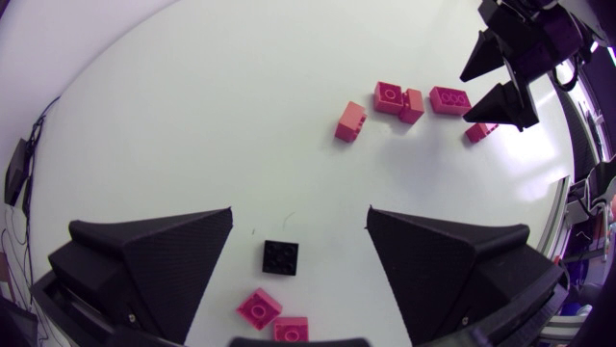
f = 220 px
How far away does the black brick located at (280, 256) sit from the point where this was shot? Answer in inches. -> That's 7.2 in.
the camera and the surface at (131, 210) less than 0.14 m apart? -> no
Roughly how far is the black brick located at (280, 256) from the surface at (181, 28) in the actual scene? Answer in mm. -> It comes to 430 mm.
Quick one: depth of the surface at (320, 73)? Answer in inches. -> Roughly 10.9 in.
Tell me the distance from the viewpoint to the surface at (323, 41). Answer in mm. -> It's 299 mm away.
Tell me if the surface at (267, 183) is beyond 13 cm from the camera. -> yes
